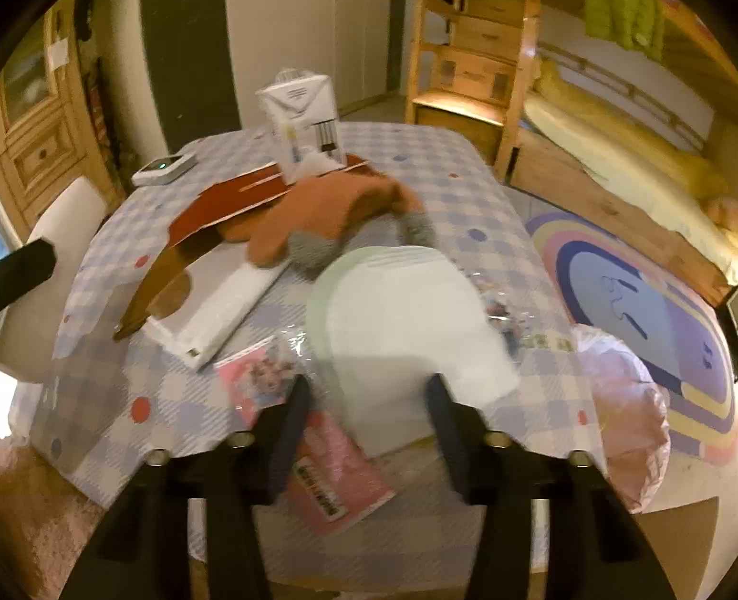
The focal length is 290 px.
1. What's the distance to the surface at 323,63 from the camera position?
1.250 metres
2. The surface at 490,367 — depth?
0.124 metres
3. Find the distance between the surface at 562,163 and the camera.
0.902 metres
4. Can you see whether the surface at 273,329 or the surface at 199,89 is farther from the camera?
The surface at 199,89
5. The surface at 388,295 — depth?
0.130 metres
